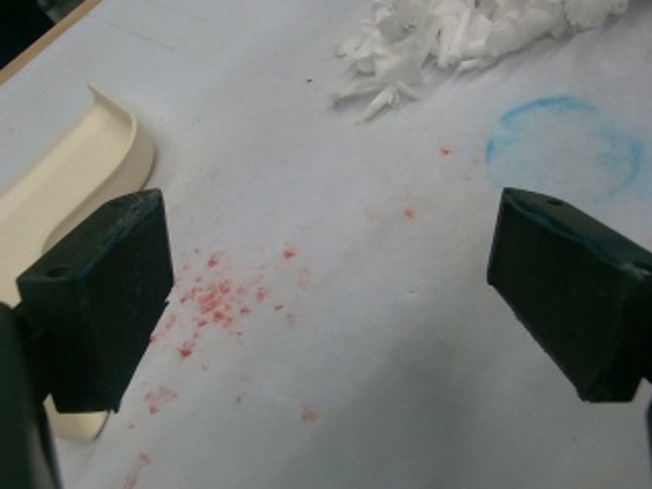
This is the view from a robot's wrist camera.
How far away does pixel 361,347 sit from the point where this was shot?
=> The range from the camera to pixel 361,347 is 13.8 centimeters.
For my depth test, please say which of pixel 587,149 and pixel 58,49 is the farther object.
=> Between pixel 587,149 and pixel 58,49, the greater distance from the camera belongs to pixel 58,49.
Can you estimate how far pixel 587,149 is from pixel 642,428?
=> Pixel 642,428 and pixel 587,149 are 8.7 centimeters apart.
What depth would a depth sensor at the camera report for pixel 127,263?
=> Along the camera's viewing axis, pixel 127,263 is 8.4 centimeters out.
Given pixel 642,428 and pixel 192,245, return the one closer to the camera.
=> Between pixel 642,428 and pixel 192,245, the one closer to the camera is pixel 642,428.
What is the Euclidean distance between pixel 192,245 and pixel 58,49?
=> In the real scene, pixel 192,245 and pixel 58,49 are separated by 27.6 centimeters, point to point.
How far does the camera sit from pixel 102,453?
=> The distance between the lens and pixel 102,453 is 14.6 centimeters.
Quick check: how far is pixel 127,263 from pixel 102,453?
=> Measured point to point, pixel 127,263 and pixel 102,453 are 9.9 centimeters apart.
